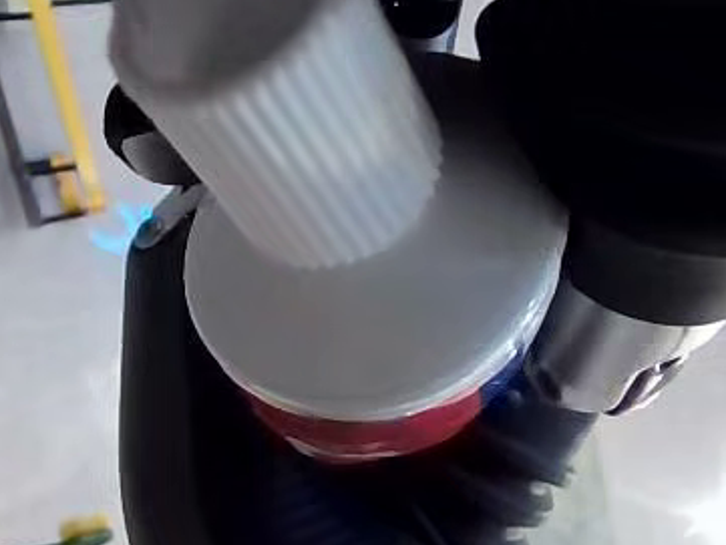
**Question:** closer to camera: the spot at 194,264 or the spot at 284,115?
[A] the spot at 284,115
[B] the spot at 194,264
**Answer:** A

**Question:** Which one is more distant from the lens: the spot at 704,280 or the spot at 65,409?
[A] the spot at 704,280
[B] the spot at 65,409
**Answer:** B

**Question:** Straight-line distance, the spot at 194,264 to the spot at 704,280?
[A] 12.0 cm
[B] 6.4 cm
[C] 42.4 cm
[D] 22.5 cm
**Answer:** B

